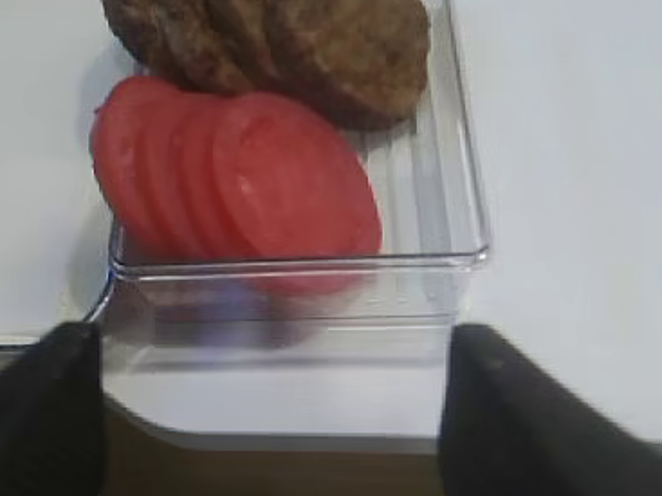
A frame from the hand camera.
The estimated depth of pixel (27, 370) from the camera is 9.9 cm.
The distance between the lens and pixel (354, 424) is 32.0 cm.
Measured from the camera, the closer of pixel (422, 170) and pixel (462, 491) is pixel (462, 491).
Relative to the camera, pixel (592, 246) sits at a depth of 35.9 cm.
